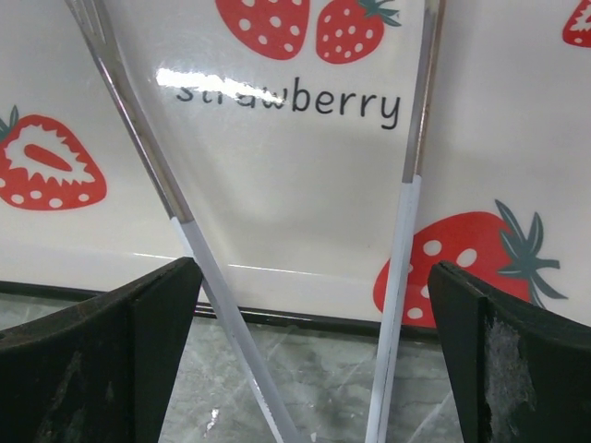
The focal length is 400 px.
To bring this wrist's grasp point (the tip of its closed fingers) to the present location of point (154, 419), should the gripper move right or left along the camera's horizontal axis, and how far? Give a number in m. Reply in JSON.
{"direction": "left", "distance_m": 0.047}

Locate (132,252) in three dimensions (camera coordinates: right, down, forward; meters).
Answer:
(-0.078, 0.015, 0.199)

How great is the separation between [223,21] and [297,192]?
0.303 feet

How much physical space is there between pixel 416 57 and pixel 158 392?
176 mm

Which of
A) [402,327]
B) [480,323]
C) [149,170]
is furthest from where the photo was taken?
[149,170]

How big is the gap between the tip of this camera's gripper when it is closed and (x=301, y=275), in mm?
42

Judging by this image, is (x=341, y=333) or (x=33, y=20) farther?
(x=33, y=20)

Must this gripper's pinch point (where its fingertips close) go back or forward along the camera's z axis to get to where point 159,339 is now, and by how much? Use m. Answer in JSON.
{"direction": "back", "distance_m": 0.027}

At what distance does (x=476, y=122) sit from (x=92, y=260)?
195 millimetres

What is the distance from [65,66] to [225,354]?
0.163 metres

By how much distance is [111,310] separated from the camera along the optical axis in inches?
3.94

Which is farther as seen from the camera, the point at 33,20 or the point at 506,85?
the point at 33,20

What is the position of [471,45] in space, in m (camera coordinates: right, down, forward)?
(0.085, -0.085, 0.186)

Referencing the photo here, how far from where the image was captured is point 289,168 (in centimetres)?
19.3

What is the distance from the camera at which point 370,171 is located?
189 mm

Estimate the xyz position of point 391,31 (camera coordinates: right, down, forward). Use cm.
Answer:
(4.7, -9.2, 19.0)

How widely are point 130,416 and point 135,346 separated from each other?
0.69 inches

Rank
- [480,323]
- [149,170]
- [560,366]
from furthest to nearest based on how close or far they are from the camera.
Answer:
[149,170] > [480,323] > [560,366]

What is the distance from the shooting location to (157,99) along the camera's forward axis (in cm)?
20.1

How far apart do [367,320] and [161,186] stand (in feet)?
0.383

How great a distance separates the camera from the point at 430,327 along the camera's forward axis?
0.170 m

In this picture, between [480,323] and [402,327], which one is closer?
[480,323]

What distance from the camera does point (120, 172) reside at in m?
0.201

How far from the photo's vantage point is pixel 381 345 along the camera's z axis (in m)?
0.185

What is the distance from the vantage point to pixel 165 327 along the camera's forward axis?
127 mm

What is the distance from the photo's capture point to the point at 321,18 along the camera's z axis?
19.4 centimetres

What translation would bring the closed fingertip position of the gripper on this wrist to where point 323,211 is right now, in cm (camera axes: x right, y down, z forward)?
(0.7, -2.3, 4.1)
